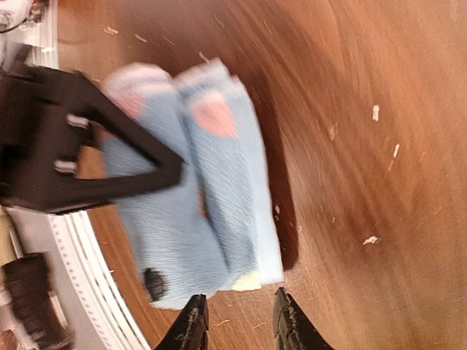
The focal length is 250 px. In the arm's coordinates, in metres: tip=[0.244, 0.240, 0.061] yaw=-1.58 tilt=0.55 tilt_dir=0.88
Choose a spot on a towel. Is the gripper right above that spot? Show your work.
Towel: pixel (200, 112)
Where the gripper would land: (272, 267)
Offset right in the picture ≈ -0.036 m
Offset up in the picture ≈ 0.085 m
Picture right, in the arm's axes = (cos(yaw), sin(yaw)) = (cos(-1.58), sin(-1.58)) = (-0.009, -1.000)
Picture up, in the arm's axes = (-sin(yaw), cos(yaw)) = (1.000, -0.009)
Move = offset right × picture right + offset up × picture up = -0.036 × (-0.009, -1.000) + 0.085 × (1.000, -0.009) = (0.085, 0.035) m
Target = tip + move = (0.244, 0.240) + (0.085, 0.035) = (0.329, 0.275) m
Length of the move = √(0.085² + 0.035²) = 0.092 m
Lined up (within 0.02 m)? 0.092 ≥ 0.02, so no
